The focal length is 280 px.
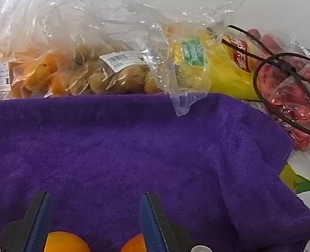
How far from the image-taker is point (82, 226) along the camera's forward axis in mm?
185

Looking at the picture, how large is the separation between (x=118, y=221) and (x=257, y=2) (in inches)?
14.74

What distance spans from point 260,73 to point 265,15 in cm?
16.3

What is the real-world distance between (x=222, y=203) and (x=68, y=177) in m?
0.126

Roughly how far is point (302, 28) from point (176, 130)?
1.073ft

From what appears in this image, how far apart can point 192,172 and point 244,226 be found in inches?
2.96

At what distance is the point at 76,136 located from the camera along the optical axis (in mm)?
260

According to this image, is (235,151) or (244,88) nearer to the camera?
(235,151)

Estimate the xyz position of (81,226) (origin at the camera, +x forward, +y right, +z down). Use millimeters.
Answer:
(185, -50, 72)

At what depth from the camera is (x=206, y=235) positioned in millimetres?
184

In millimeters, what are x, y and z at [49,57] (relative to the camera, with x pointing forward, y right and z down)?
(304, -122, -81)

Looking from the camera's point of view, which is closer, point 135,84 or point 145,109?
point 145,109

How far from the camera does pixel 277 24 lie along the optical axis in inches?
15.97

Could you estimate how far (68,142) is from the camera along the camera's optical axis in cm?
25.5

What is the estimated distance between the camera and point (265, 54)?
33.1 centimetres

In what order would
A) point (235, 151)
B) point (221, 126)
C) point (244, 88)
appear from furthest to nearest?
point (244, 88), point (221, 126), point (235, 151)

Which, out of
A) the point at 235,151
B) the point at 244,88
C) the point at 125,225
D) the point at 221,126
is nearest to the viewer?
the point at 125,225

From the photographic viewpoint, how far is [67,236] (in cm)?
15.0

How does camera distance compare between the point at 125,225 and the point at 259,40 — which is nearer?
the point at 125,225

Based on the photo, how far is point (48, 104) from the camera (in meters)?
0.254

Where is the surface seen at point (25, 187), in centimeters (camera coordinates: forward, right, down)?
(20.8, -10.5, 5.1)

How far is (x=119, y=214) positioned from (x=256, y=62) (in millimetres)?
237

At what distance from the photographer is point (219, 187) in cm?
21.5
